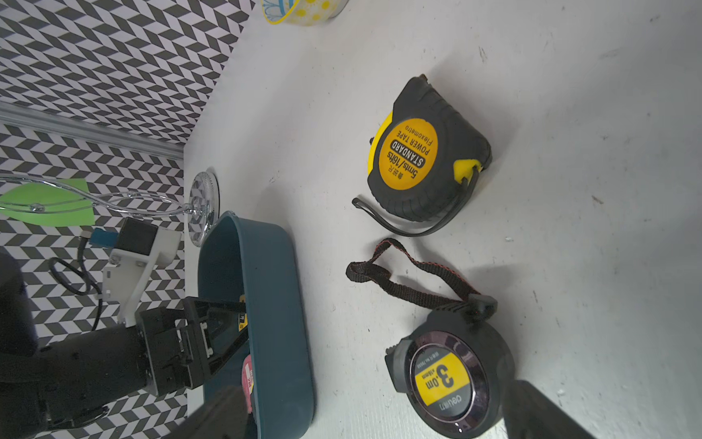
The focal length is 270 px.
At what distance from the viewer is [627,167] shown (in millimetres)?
119

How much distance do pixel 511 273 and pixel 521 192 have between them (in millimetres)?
41

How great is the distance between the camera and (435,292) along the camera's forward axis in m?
0.177

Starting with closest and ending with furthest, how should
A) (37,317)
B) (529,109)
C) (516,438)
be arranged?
(516,438)
(529,109)
(37,317)

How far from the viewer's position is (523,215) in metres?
0.145

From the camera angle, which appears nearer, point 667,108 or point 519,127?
point 667,108

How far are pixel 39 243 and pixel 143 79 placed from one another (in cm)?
37.3

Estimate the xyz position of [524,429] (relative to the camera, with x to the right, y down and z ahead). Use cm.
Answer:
(5.0, 5.7, 7.4)

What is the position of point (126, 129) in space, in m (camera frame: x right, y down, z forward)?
(-0.539, -0.200, 0.669)

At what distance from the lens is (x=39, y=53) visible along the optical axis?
481 mm

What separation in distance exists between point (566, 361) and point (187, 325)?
0.269 metres

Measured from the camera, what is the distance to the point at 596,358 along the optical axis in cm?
11.8

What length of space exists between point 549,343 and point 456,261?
6.0 cm

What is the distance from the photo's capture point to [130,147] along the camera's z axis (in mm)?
685

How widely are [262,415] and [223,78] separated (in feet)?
1.776

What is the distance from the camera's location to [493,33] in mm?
167

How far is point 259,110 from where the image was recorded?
0.405m

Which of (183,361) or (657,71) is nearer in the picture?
(657,71)

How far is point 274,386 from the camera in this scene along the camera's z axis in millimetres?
227

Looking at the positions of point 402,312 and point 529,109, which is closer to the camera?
point 529,109

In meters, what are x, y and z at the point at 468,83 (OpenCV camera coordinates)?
(0.075, -0.080, 0.176)

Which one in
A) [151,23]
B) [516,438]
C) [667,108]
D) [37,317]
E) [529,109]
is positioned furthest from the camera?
[37,317]

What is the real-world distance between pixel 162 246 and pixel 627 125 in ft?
1.138
